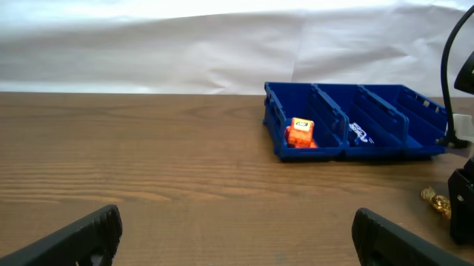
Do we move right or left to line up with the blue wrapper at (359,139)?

To grasp the blue wrapper at (359,139), the jaws have to slide right.

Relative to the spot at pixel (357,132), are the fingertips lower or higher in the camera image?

The fingertips are lower in the camera image.

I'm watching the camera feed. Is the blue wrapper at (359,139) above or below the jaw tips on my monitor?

The blue wrapper at (359,139) appears above the jaw tips in the shot.

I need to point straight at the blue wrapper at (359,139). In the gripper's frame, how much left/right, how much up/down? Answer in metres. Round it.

The sideways and vertical offset from the gripper's axis to the blue wrapper at (359,139) is 0.20 m to the right and 0.11 m down.

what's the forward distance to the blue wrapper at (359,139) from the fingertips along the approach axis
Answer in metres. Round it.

In the gripper's forward direction, the gap from the tips to the blue wrapper at (359,139) measures 0.30 m.

